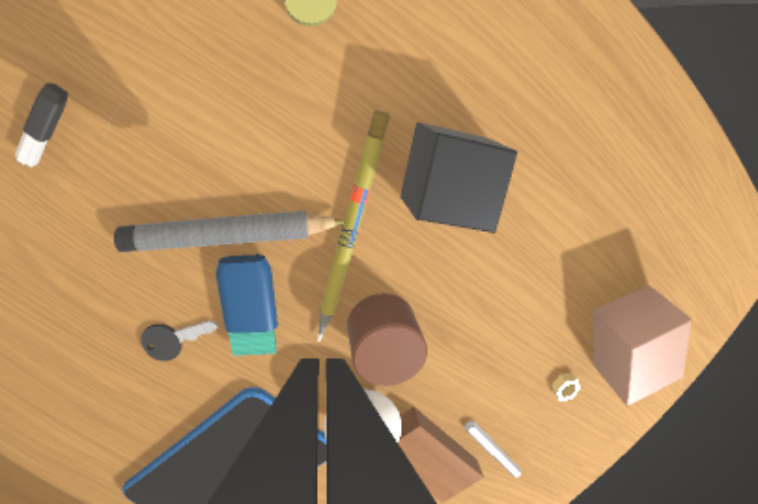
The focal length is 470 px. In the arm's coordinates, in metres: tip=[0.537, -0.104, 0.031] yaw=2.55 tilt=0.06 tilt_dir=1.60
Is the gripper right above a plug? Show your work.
Plug: at (247, 303)
Spot straight below the gripper: (316, 268)
Error right in the picture ≈ -0.034 m
Error up in the picture ≈ -0.013 m
Picture right, in the arm's axes = (cos(yaw), sin(yaw)) = (cos(2.55), sin(2.55)) = (-0.830, 0.558)
Picture up, in the arm's axes = (-sin(yaw), cos(yaw)) = (-0.558, -0.830)
Move = error right × picture right + error up × picture up = -0.034 × (-0.830, 0.558) + (-0.013) × (-0.558, -0.830) = (0.035, -0.008) m
Target = tip + move = (0.537, -0.104) + (0.035, -0.008) = (0.572, -0.112) m
Length of the move = √(0.035² + (-0.008)²) = 0.036 m
Lined up (within 0.02 m)? 0.036 ≥ 0.02, so no
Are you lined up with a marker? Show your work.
Marker: at (221, 230)
Spot straight below the gripper: (316, 268)
Error right in the picture ≈ -0.043 m
Error up in the picture ≈ 0.025 m
Picture right, in the arm's axes = (cos(yaw), sin(yaw)) = (cos(2.55), sin(2.55)) = (-0.830, 0.558)
Picture up, in the arm's axes = (-sin(yaw), cos(yaw)) = (-0.558, -0.830)
Move = error right × picture right + error up × picture up = -0.043 × (-0.830, 0.558) + 0.025 × (-0.558, -0.830) = (0.022, -0.045) m
Target = tip + move = (0.537, -0.104) + (0.022, -0.045) = (0.559, -0.149) m
Length of the move = √(0.022² + (-0.045)²) = 0.050 m
Lined up (within 0.02 m)? 0.050 ≥ 0.02, so no
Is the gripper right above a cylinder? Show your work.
Cylinder: at (385, 340)
Spot straight below the gripper: (316, 268)
Error right in the picture ≈ 0.031 m
Error up in the picture ≈ -0.023 m
Picture right, in the arm's axes = (cos(yaw), sin(yaw)) = (cos(2.55), sin(2.55)) = (-0.830, 0.558)
Picture up, in the arm's axes = (-sin(yaw), cos(yaw)) = (-0.558, -0.830)
Move = error right × picture right + error up × picture up = 0.031 × (-0.830, 0.558) + (-0.023) × (-0.558, -0.830) = (-0.013, 0.036) m
Target = tip + move = (0.537, -0.104) + (-0.013, 0.036) = (0.524, -0.068) m
Length of the move = √((-0.013)² + 0.036²) = 0.038 m
Lined up (within 0.02 m)? 0.038 ≥ 0.02, so no
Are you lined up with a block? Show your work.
Block: at (456, 178)
Spot straight below the gripper: (316, 268)
Error right in the picture ≈ 0.055 m
Error up in the picture ≈ 0.055 m
Picture right, in the arm's axes = (cos(yaw), sin(yaw)) = (cos(2.55), sin(2.55)) = (-0.830, 0.558)
Picture up, in the arm's axes = (-sin(yaw), cos(yaw)) = (-0.558, -0.830)
Move = error right × picture right + error up × picture up = 0.055 × (-0.830, 0.558) + 0.055 × (-0.558, -0.830) = (-0.076, -0.015) m
Target = tip + move = (0.537, -0.104) + (-0.076, -0.015) = (0.461, -0.119) m
Length of the move = √((-0.076)² + (-0.015)²) = 0.077 m
Lined up (within 0.02 m)? 0.077 ≥ 0.02, so no
